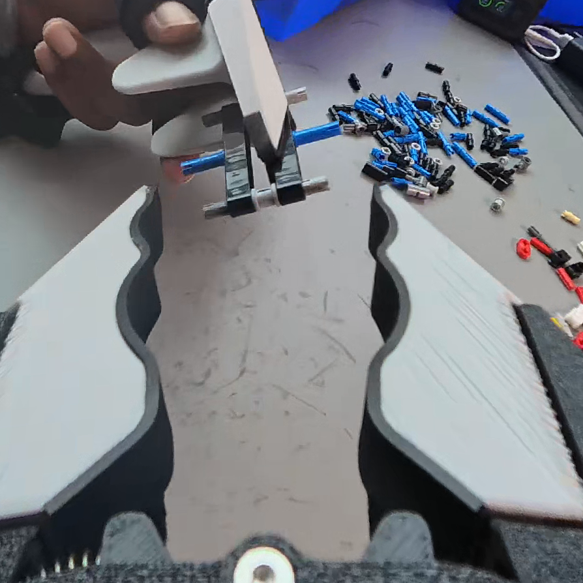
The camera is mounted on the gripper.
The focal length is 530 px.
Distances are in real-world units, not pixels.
For the log: distance between point 137,9 and point 312,549? A rough figure will do. Don't use digits.
Twenty-one centimetres.
Determine the distance from point 522,121 to point 488,297. A rough figure will do. Don't use digits.
Forty-three centimetres.
Which one is more distant from the lens: point 312,549 or point 445,474?
Point 312,549.
Find how much deeper point 522,121 is than point 563,514 in this image. A rough figure will do. Don't use digits.
Thirty-nine centimetres.
Quick one: depth of point 426,182? A rough figure will do. Don't use digits.
Thirty-five centimetres.
Quick one: depth of point 137,9? A rough figure will do. Don't use digits.
Nineteen centimetres.
What's the depth to point 488,297? A rough figure will do. Don't use digits.
Ten centimetres.
How far would I have to move to get from point 445,474 to point 426,182 in a straight line? A rough figure will do. Don't use digits.
Thirty-one centimetres.
